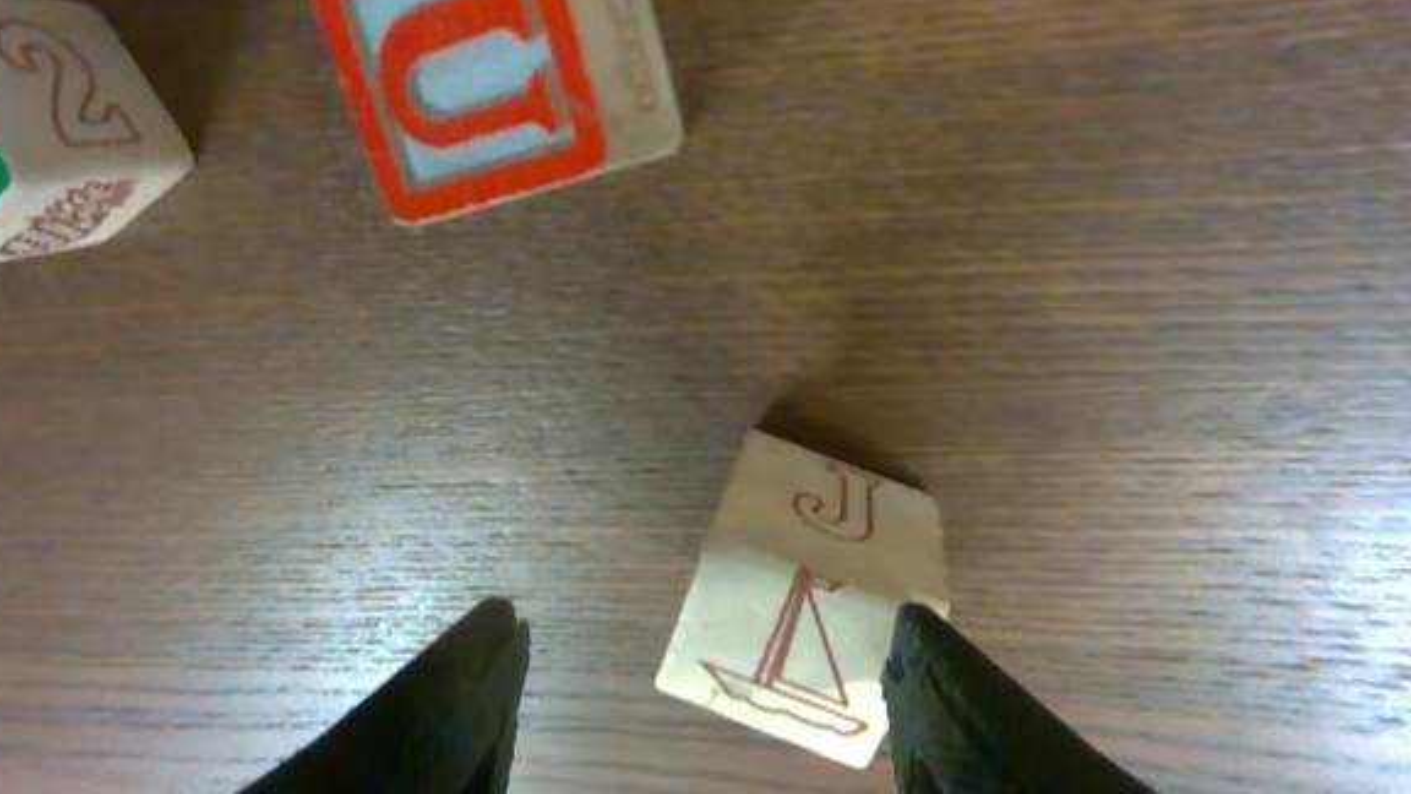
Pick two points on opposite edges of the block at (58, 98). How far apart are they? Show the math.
Actual span ≈ 4.1 cm
Opposite edges: (58, 1), (58, 251)
Span in pixels = 251 - 1 = 250 px
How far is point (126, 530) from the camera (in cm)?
16.9
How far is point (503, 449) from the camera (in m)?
0.139
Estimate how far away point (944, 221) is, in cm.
11.0
